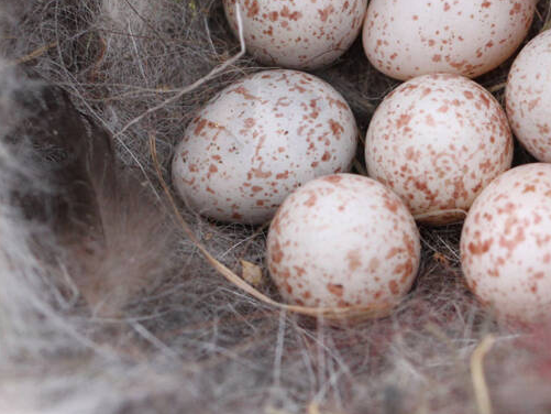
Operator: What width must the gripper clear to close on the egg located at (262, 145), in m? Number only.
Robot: 0.010
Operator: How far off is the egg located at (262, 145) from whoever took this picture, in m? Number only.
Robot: 0.101
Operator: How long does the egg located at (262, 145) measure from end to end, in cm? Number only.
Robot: 1.5
